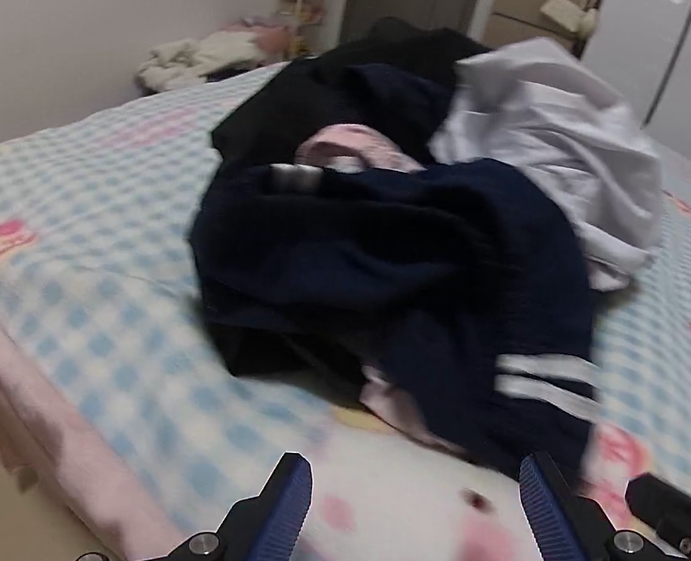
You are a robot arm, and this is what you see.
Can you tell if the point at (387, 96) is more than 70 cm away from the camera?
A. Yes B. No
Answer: B
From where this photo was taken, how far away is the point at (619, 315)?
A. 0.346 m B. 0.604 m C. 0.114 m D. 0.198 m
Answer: A
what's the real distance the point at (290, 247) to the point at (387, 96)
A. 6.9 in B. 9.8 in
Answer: A
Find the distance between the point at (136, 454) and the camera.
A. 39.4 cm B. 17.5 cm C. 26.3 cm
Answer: B
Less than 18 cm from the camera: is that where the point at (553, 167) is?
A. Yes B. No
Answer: B
